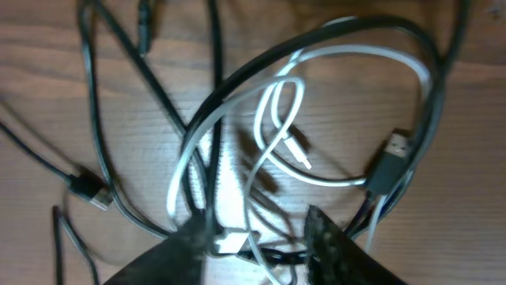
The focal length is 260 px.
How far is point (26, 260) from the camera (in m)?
0.23
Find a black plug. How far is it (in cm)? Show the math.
Pixel: (87, 185)
Edge pixels: (69, 175), (112, 200)
Size in the image = √((112 - 69)² + (200 - 175)²) = 50 px
Physical size ≈ 3.5 cm
Depth = focal length × physical size / size in the image = 260 × 3.5 / 50 = 18.2 cm
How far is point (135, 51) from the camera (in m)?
0.15
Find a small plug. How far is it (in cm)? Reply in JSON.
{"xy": [296, 149], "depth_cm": 16.5}
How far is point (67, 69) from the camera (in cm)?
15.6
